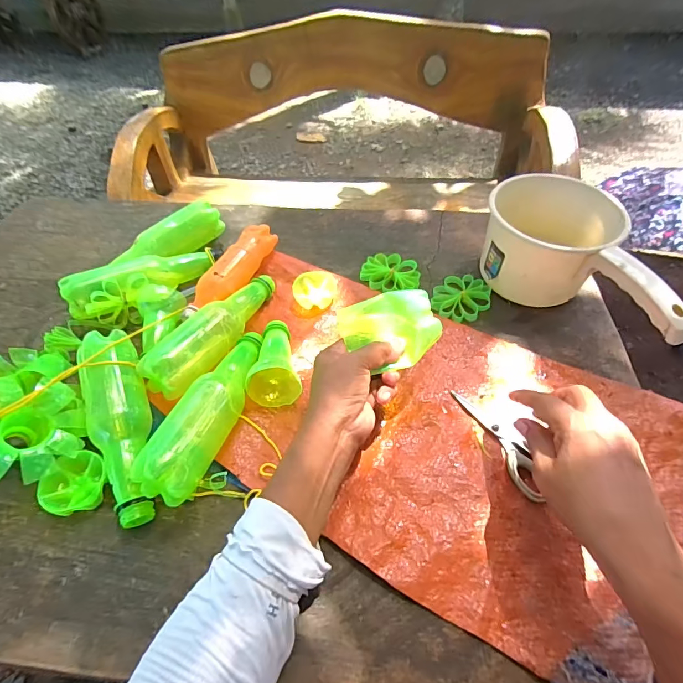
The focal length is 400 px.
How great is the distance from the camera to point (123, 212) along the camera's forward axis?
0.67m

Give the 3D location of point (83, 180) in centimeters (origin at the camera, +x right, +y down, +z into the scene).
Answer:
(-139.8, -87.4, 218.2)

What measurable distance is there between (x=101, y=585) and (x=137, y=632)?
0.05 metres

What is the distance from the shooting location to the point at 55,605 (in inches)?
12.63

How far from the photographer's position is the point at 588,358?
0.46m

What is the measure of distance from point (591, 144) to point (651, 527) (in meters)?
2.54

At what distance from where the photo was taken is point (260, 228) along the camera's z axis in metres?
0.54

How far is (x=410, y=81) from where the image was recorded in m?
1.14

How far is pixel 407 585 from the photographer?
31.9 cm

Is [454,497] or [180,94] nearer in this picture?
[454,497]

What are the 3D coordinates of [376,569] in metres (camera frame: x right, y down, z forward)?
(0.028, 0.183, 0.324)

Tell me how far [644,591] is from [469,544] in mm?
130

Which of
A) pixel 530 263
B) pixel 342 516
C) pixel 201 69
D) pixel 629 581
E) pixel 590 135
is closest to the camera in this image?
pixel 629 581

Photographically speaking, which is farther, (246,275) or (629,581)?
(246,275)

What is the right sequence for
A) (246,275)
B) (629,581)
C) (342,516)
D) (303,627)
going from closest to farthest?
(629,581) < (303,627) < (342,516) < (246,275)

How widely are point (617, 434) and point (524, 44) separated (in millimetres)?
1155

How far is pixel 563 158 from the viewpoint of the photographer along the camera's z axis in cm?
92.9

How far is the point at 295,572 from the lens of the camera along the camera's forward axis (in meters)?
0.28

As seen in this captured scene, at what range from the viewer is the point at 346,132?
95.70 inches

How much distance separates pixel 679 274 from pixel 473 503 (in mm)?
1683

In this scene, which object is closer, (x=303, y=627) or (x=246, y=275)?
(x=303, y=627)

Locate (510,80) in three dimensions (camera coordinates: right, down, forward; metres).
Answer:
(0.456, -0.707, 1.091)

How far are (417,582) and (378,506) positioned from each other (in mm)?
64
